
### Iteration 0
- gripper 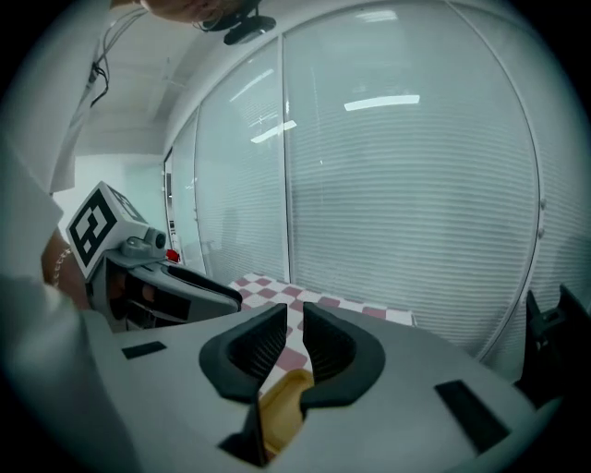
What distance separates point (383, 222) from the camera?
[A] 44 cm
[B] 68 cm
[A] 44 cm
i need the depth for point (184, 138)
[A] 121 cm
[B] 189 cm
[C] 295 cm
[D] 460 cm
[A] 121 cm
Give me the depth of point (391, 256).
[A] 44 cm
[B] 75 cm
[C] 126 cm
[A] 44 cm

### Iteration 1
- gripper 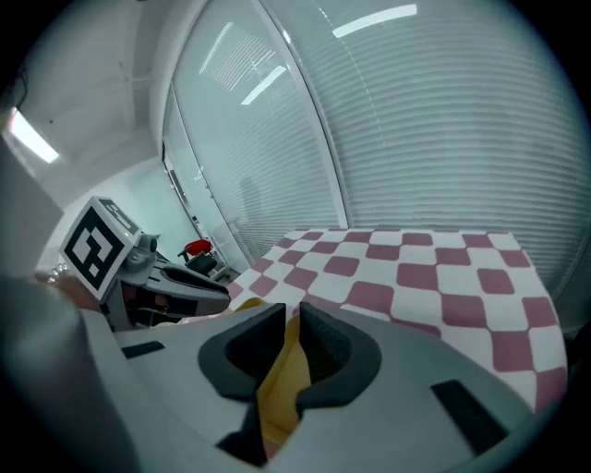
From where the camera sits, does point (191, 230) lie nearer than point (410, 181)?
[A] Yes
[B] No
[B] No
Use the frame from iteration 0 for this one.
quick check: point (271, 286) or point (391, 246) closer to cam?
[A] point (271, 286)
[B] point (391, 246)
[B] point (391, 246)
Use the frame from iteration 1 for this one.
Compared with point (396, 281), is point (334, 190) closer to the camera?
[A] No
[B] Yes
[A] No
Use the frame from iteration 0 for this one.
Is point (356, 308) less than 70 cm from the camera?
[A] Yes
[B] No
[A] Yes
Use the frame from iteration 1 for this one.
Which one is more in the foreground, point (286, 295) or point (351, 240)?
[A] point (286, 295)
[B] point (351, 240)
[A] point (286, 295)
